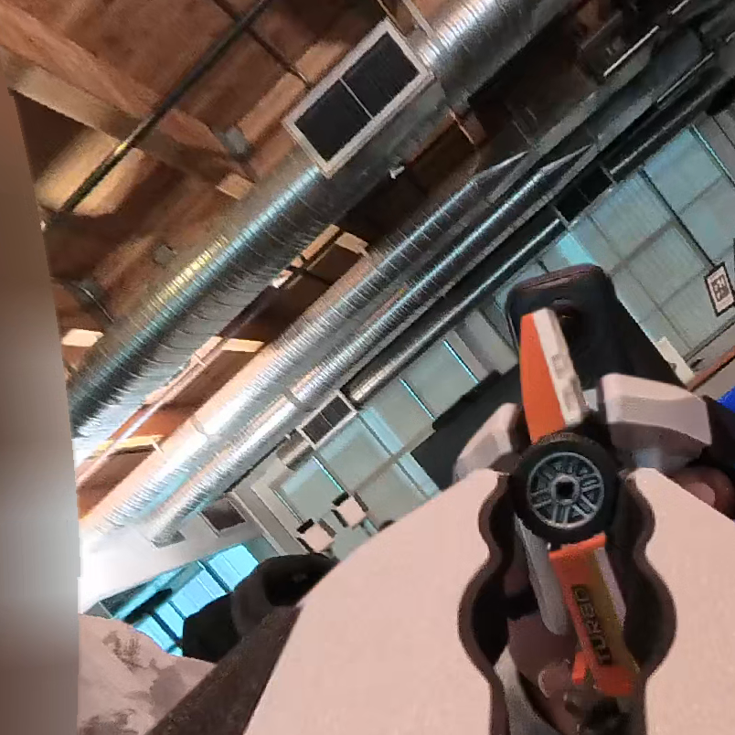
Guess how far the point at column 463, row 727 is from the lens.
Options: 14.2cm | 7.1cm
7.1cm
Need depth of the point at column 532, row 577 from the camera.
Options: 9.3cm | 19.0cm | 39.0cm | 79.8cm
19.0cm
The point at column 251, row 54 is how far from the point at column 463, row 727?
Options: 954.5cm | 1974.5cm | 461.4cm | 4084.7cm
461.4cm
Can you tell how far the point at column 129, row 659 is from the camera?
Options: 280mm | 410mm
410mm
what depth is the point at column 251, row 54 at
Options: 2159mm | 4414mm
4414mm
